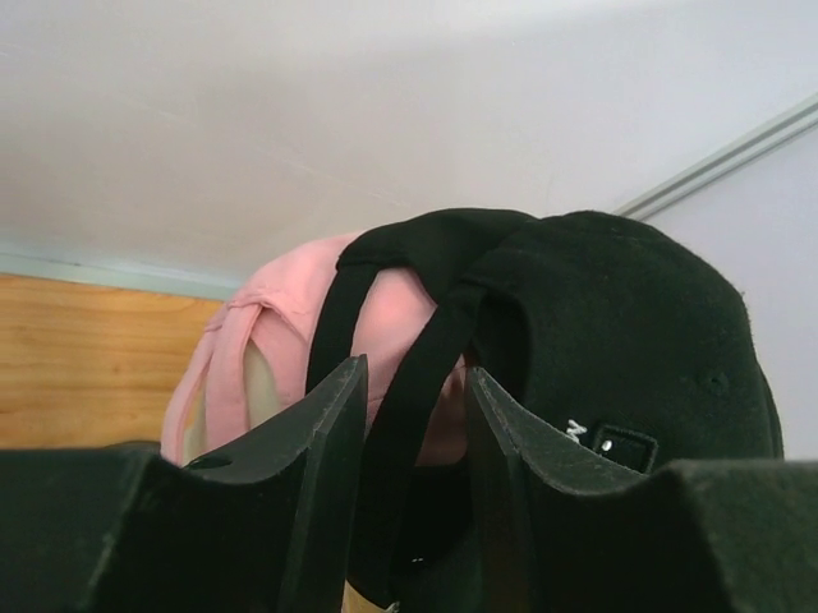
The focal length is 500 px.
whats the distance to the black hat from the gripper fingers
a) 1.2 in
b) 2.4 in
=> b)
